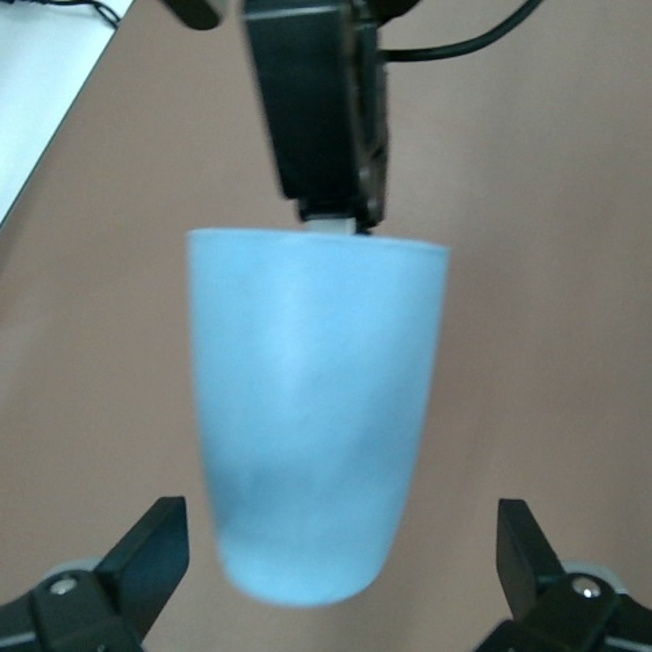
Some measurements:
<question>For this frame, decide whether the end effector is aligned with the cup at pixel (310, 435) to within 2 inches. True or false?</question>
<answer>True.</answer>
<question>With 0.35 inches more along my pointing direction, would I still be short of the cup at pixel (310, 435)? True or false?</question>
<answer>True.</answer>
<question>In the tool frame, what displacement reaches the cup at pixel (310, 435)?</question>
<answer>0.5 inches left / 1.0 inches up / 0.8 inches forward.</answer>
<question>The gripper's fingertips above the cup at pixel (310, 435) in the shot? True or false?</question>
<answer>False.</answer>
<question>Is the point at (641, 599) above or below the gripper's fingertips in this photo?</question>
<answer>Below.</answer>
